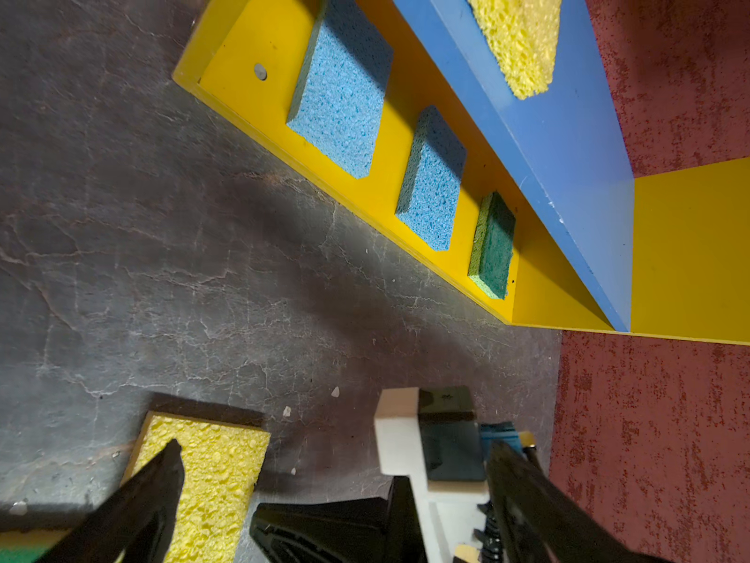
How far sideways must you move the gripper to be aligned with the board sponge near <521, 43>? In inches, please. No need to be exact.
3 in right
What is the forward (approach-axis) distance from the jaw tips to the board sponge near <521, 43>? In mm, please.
approximately 107 mm
